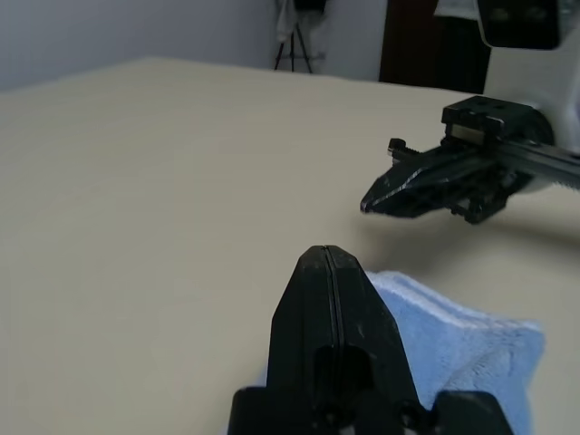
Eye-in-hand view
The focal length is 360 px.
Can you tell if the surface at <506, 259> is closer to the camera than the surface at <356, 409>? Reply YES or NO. NO
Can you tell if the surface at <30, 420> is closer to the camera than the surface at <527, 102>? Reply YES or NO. YES
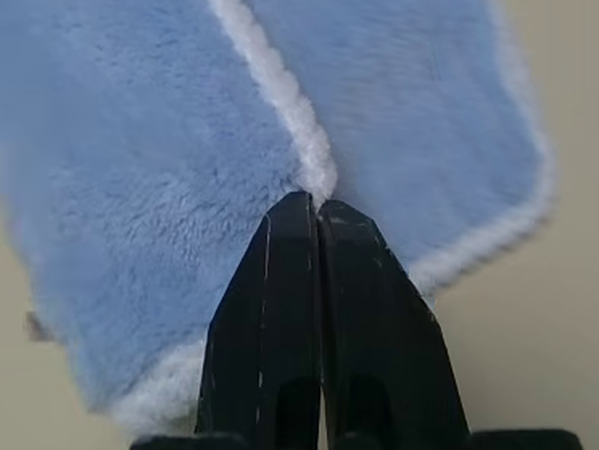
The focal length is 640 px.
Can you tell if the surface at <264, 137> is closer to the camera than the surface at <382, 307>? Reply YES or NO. NO
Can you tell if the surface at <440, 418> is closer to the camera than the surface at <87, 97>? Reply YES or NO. YES
